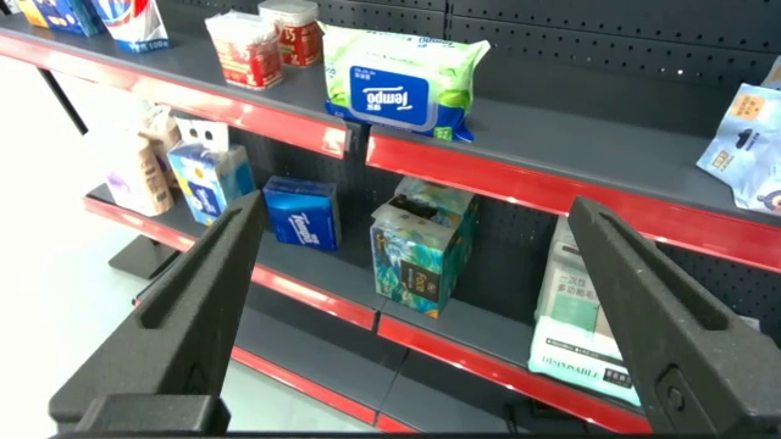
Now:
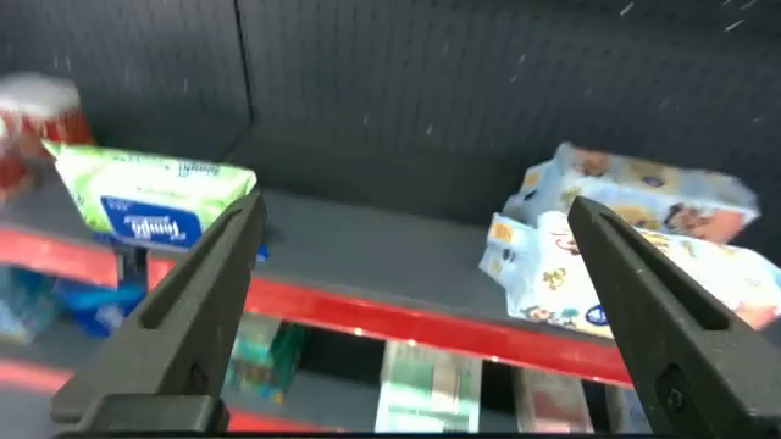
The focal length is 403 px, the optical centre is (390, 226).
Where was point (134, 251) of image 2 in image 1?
[360, 127]
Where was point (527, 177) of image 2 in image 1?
[769, 74]
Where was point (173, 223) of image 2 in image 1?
[404, 94]
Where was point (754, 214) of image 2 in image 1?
out of view
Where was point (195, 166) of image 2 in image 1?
[432, 40]
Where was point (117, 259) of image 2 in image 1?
[347, 133]
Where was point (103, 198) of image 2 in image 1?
[352, 68]
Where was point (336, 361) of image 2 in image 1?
[487, 295]
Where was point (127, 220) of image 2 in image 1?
[365, 91]
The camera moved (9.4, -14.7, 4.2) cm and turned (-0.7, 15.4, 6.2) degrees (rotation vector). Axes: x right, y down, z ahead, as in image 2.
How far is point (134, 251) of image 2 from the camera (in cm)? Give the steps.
In image 1: (360, 127)
Lens distortion: small
Corrected for the turn = (360, 127) rotated by (0.7, -15.4, -6.2) degrees = (234, 126)
Disparity in y = 126 - 251 = -125 px
Pixels from centre = 126 - 226 = -100 px
Depth = (focal length * move down - pixels from centre * move ahead) / disparity = (403 * (-14.7) - (-100) * 4.2) / (-125) = (-5924.1 - (-420)) / (-125) = -5504.1 / (-125) = 44.0 cm
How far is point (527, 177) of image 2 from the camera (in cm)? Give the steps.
In image 1: (769, 74)
Lens distortion: small
Corrected for the turn = (769, 74) rotated by (0.7, -15.4, -6.2) degrees = (590, 67)
Disparity in y = 67 - 177 = -110 px
Pixels from centre = 67 - 226 = -159 px
Depth = (focal length * move down - pixels from centre * move ahead) / disparity = (403 * (-14.7) - (-159) * 4.2) / (-110) = (-5924.1 - (-667.8)) / (-110) = -5256.3 / (-110) = 47.8 cm
